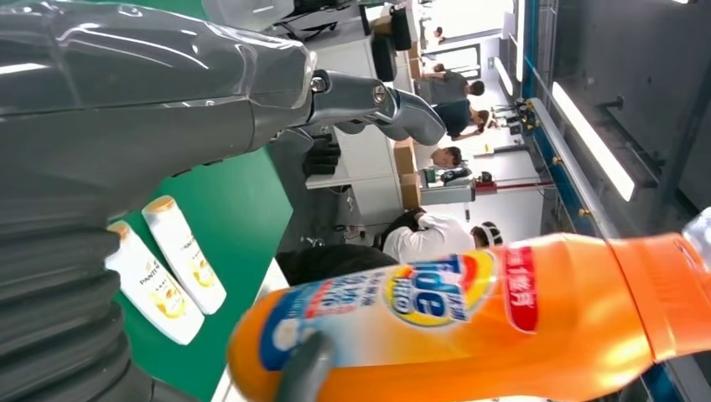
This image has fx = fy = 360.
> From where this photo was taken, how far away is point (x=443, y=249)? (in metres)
2.23
